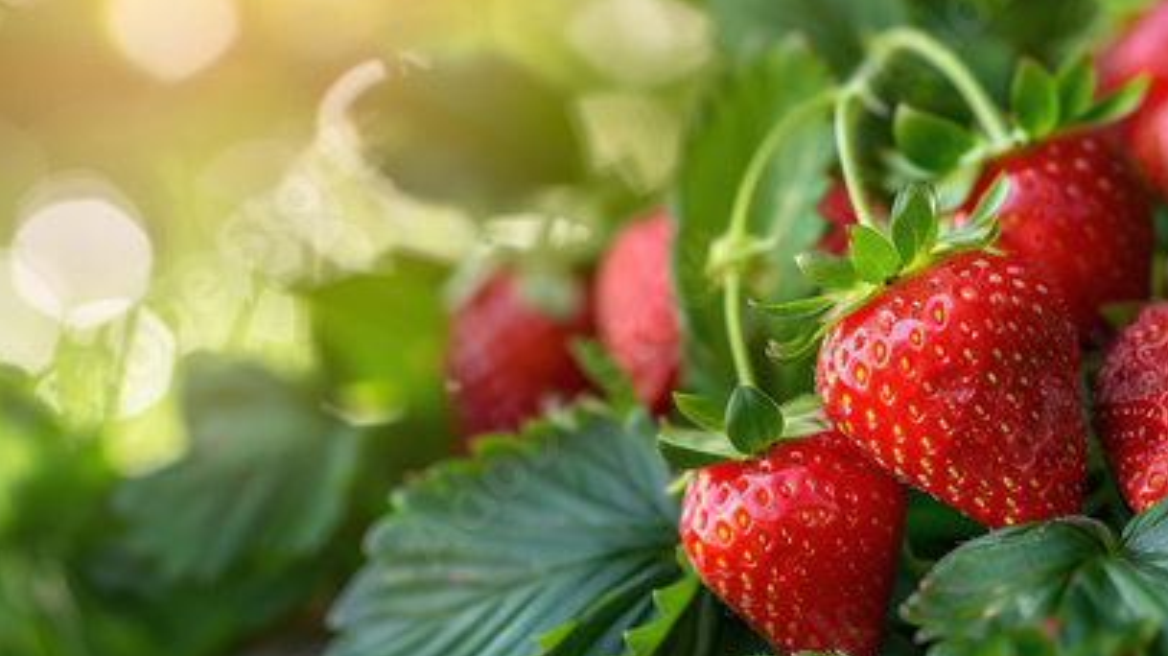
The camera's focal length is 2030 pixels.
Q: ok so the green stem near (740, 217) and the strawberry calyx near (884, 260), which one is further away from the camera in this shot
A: the green stem
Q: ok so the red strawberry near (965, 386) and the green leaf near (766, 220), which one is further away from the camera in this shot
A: the green leaf
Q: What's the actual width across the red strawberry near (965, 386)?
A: 33 mm
